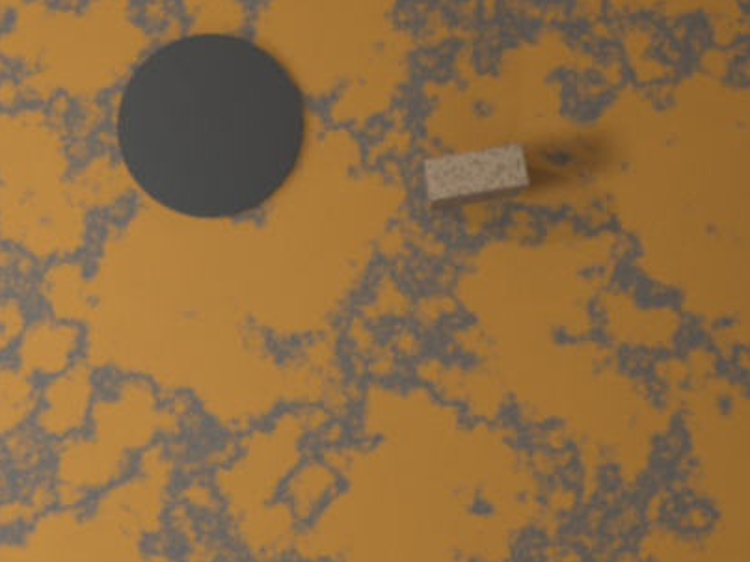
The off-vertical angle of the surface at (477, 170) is 90°.
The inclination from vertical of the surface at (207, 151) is 90°.
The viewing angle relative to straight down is 2°.
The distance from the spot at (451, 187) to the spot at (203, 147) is 0.15m.
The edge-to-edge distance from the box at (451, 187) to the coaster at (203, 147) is 0.07m.
